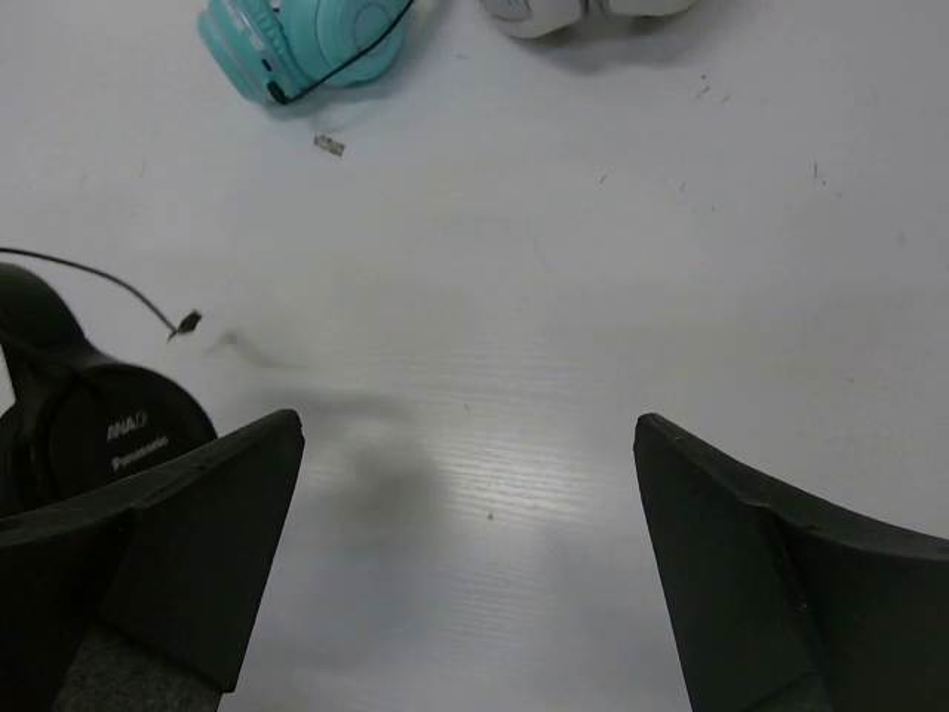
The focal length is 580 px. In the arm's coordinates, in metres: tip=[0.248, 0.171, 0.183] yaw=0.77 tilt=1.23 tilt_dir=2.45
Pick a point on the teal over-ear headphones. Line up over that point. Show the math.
Teal over-ear headphones: at (301, 45)
Spot straight below the gripper: (580, 492)
Offset right in the image ~ -0.159 m
Offset up in the image ~ 0.290 m
Image right, in the arm's axes = (cos(yaw), sin(yaw)) = (cos(0.77), sin(0.77)) = (0.718, 0.696)
Image up, in the arm's axes = (-sin(yaw), cos(yaw)) = (-0.696, 0.718)
Move = offset right * image right + offset up * image up = -0.159 * (0.718, 0.696) + 0.290 * (-0.696, 0.718) = (-0.316, 0.098) m
New position = tip + move = (0.248, 0.171) + (-0.316, 0.098) = (-0.068, 0.269) m
Length of the move = sqrt((-0.316)**2 + 0.098**2) = 0.331 m
Lined up before moving (within 0.02 m)? 0.331 >= 0.02, so no
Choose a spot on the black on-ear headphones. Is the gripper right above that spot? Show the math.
Black on-ear headphones: at (94, 419)
Spot straight below the gripper: (580, 492)
Offset right in the image ~ -0.134 m
Offset up in the image ~ 0.011 m
Image right, in the arm's axes = (cos(yaw), sin(yaw)) = (cos(0.77), sin(0.77)) = (0.718, 0.696)
Image up, in the arm's axes = (-sin(yaw), cos(yaw)) = (-0.696, 0.718)
Move = offset right * image right + offset up * image up = -0.134 * (0.718, 0.696) + 0.011 * (-0.696, 0.718) = (-0.104, -0.085) m
New position = tip + move = (0.248, 0.171) + (-0.104, -0.085) = (0.144, 0.086) m
Length of the move = sqrt((-0.104)**2 + (-0.085)**2) = 0.134 m
Lined up (within 0.02 m)? 0.134 >= 0.02, so no
